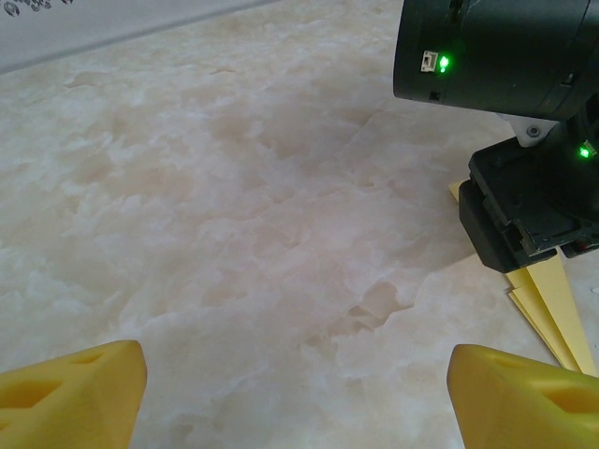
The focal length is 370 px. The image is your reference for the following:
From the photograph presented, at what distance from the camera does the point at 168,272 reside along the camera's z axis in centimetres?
27.8

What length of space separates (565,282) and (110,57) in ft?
1.668

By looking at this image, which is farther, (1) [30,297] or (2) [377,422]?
(1) [30,297]

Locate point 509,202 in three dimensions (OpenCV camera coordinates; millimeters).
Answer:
(109, -13, 184)

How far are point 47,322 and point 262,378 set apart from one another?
0.159 metres

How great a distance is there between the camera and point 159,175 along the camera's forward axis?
331mm

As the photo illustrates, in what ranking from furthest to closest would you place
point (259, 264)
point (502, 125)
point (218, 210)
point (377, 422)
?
point (502, 125) > point (218, 210) > point (259, 264) > point (377, 422)

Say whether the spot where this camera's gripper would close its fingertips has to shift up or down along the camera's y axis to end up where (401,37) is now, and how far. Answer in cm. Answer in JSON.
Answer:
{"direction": "up", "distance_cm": 9.5}

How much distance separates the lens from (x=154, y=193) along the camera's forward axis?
1.049 feet

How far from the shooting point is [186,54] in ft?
1.418

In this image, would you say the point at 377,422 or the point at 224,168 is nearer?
the point at 377,422

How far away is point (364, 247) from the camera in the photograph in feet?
0.937

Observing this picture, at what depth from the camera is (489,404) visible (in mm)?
76

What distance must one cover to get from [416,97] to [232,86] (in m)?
0.306

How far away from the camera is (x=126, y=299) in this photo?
0.873 feet

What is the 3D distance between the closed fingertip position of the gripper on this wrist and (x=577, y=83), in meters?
0.121

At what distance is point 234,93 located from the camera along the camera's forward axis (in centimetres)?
39.1

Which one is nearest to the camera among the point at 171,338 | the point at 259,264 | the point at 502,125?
the point at 171,338

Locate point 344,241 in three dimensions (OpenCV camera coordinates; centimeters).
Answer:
(4.0, 1.1, 28.9)

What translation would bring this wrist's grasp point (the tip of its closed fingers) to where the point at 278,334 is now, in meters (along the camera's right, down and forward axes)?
(-0.011, 0.038, 0.156)

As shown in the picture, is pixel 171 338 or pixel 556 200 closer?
pixel 556 200

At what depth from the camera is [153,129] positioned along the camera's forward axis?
0.364 meters

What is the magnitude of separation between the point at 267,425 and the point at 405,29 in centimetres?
21.5

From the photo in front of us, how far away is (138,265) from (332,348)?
6.21 inches

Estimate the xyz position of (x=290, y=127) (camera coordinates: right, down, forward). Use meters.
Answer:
(-0.003, -0.098, 0.360)

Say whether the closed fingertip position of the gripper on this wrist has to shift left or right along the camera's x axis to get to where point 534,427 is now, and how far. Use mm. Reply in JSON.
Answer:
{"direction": "right", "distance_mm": 41}

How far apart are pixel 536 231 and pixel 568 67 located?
90 mm
